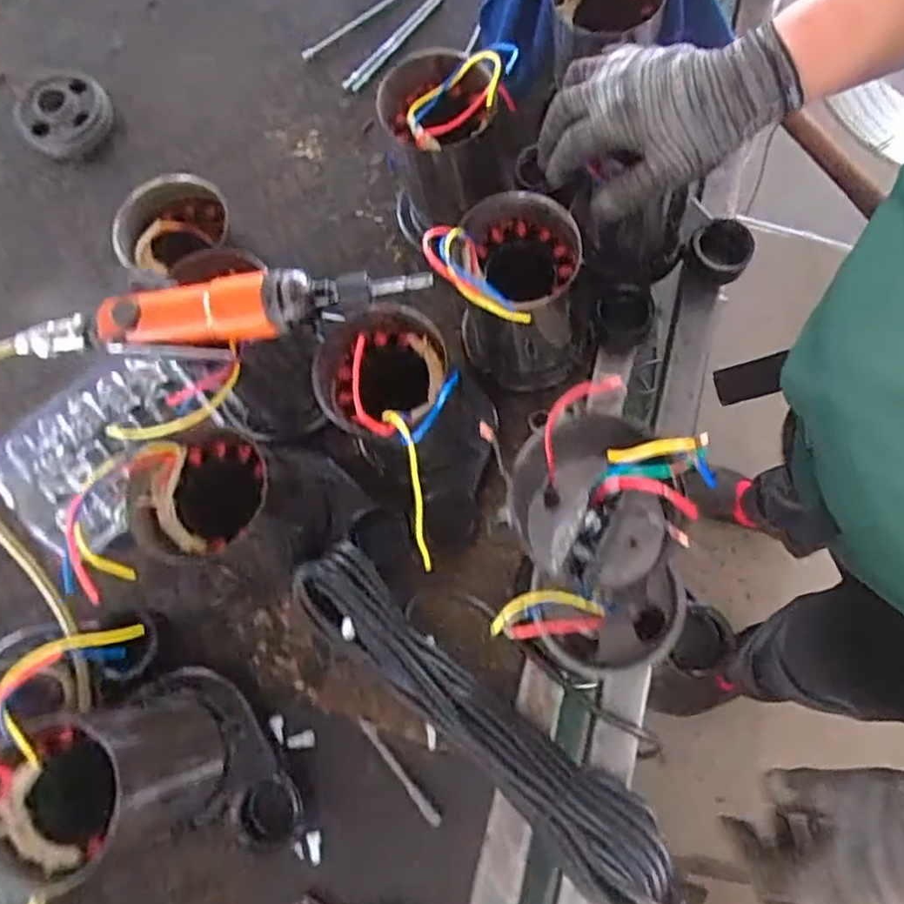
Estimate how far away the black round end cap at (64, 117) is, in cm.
74.0
